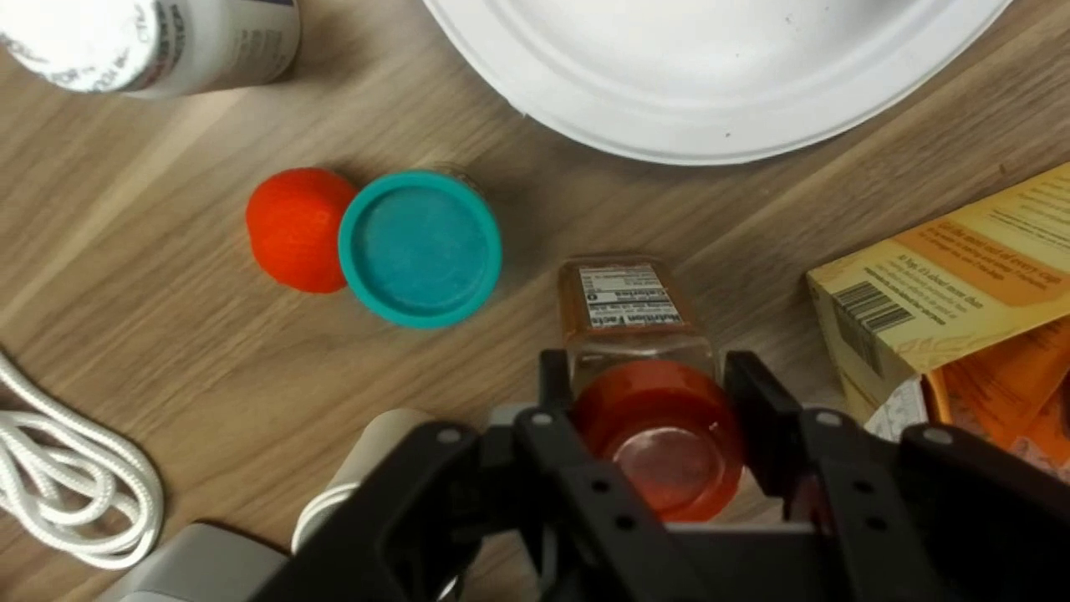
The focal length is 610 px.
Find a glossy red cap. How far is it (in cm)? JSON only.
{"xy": [652, 415], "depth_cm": 14.1}
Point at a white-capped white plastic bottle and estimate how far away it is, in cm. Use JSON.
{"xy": [146, 48], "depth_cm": 14.0}
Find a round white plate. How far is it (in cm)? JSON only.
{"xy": [681, 82], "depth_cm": 21.4}
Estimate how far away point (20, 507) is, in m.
0.271
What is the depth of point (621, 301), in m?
0.190
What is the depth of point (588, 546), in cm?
8.4
